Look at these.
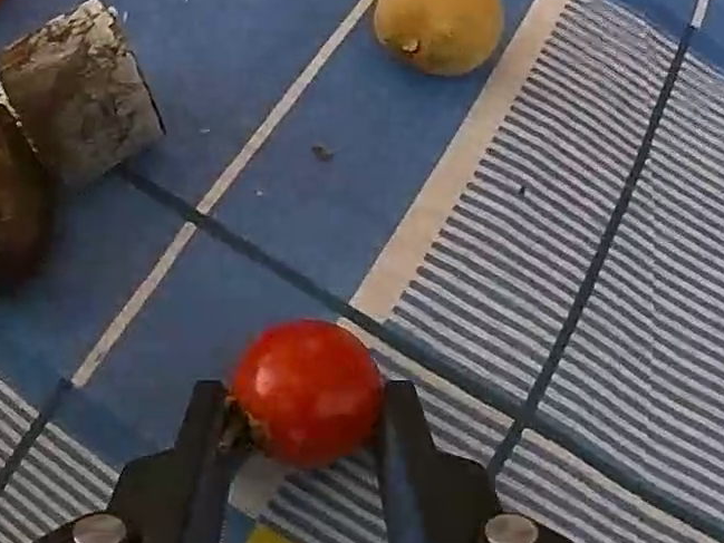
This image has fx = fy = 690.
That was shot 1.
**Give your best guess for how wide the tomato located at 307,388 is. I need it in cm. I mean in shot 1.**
2.4 centimeters

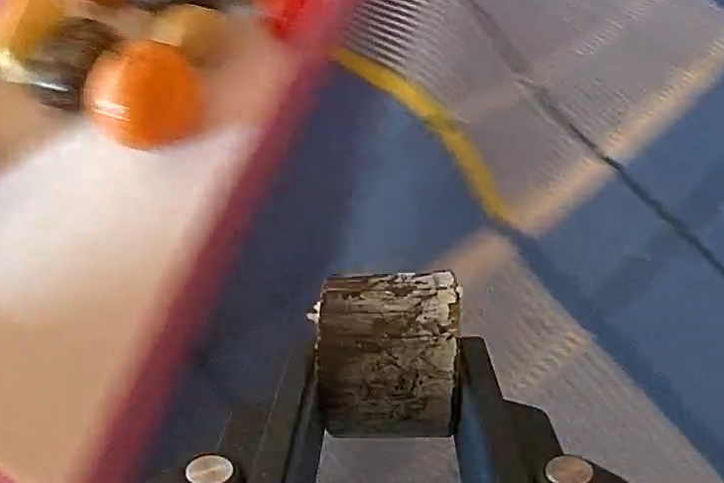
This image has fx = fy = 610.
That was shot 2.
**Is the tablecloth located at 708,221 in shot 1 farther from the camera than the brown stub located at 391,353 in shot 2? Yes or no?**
yes

